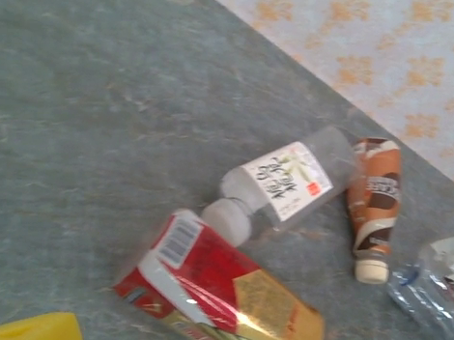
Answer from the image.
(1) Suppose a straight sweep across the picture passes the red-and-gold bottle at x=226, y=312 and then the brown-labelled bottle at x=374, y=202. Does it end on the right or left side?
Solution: Right
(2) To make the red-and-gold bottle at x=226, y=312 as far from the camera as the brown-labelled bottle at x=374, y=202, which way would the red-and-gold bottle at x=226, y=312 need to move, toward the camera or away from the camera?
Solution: Away from the camera
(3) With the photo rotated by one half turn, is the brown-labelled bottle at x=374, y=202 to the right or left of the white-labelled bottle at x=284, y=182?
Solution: Left
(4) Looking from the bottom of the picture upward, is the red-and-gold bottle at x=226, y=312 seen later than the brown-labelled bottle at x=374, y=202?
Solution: No
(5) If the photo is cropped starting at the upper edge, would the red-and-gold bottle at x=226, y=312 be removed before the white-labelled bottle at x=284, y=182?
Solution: No
